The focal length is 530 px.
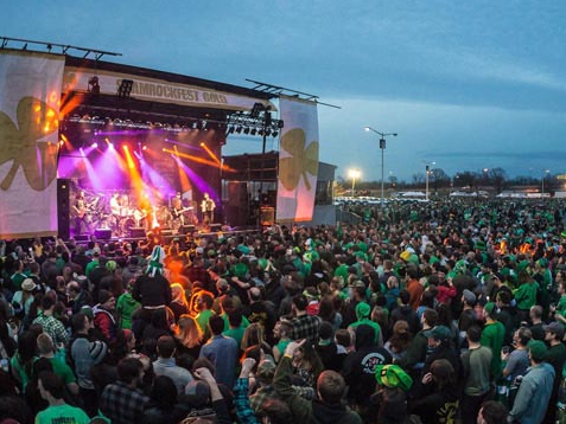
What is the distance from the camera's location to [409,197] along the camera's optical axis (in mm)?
61374

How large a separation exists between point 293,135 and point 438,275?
12.1m

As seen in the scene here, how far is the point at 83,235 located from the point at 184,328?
15201mm

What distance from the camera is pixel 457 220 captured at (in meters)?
26.2

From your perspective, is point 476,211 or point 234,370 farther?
point 476,211

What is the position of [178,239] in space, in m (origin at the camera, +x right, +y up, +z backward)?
(-3.17, -0.84, -17.12)

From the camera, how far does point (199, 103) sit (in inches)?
658

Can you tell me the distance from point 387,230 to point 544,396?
47.8 feet

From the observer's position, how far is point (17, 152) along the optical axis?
13.6 m

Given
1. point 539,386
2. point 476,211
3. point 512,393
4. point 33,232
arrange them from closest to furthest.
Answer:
point 539,386
point 512,393
point 33,232
point 476,211

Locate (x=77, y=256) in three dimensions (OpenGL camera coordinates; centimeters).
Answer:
(-381, -81, -1065)

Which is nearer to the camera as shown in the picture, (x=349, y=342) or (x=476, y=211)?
(x=349, y=342)

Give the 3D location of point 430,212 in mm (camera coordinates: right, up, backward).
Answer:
(9210, -46, -32401)

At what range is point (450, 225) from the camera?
21288 millimetres

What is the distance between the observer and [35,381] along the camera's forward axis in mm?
4658

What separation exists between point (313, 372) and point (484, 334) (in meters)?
2.56

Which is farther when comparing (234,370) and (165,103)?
(165,103)

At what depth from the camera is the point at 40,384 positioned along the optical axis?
372 centimetres

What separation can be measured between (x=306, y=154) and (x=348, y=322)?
14.0m

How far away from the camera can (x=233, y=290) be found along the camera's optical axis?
285 inches

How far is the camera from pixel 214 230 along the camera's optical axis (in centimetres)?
2158

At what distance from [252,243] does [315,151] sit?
6.03m

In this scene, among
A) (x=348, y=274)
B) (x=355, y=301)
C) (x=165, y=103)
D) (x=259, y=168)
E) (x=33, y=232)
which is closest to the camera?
(x=355, y=301)
